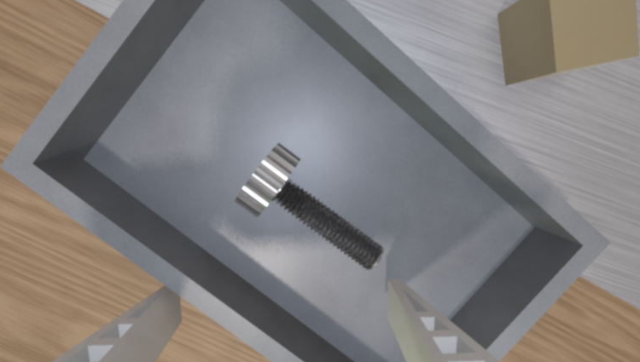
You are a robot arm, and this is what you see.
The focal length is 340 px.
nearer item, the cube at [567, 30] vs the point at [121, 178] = the cube at [567, 30]
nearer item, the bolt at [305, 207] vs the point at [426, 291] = the bolt at [305, 207]
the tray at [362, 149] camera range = 0.149 meters
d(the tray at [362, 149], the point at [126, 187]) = 0.103 meters
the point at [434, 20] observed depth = 0.148 meters
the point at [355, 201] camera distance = 0.152 meters
